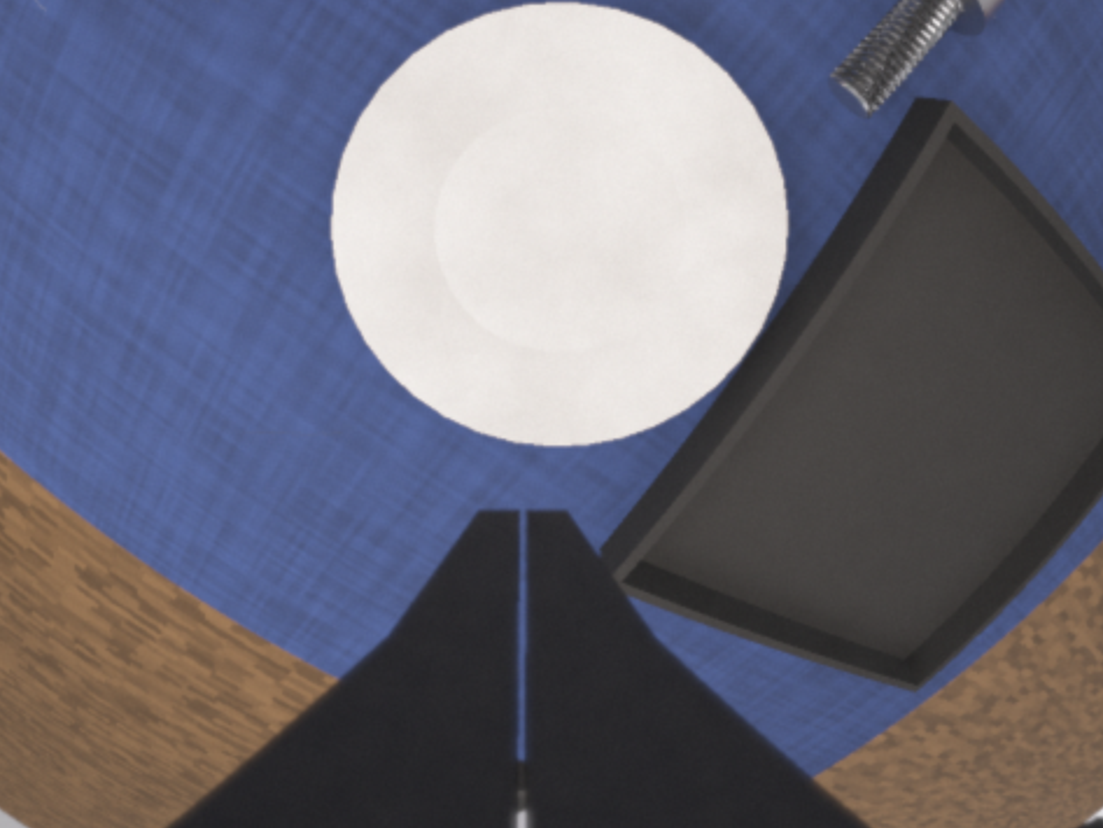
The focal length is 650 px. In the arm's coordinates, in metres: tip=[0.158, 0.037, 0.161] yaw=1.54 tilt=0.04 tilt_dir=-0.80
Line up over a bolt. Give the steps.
Bolt: pixel (919, 19)
Where the gripper would land: (537, 291)
Error right in the image ≈ 0.124 m
Error up in the image ≈ 0.108 m
Image right, in the arm's axes = (cos(yaw), sin(yaw)) = (cos(1.54), sin(1.54)) = (0.031, 1.000)
Image up, in the arm's axes = (-sin(yaw), cos(yaw)) = (-1.000, 0.031)
Move = error right × image right + error up × image up = 0.124 × (0.031, 1.000) + 0.108 × (-1.000, 0.031) = (-0.104, 0.127) m
Goal = tip + move = (0.158, 0.037) + (-0.104, 0.127) = (0.054, 0.164) m
Length of the move = √((-0.104)² + 0.127²) = 0.164 m
Lined up before moving (within 0.02 m)? 0.164 ≥ 0.02, so no
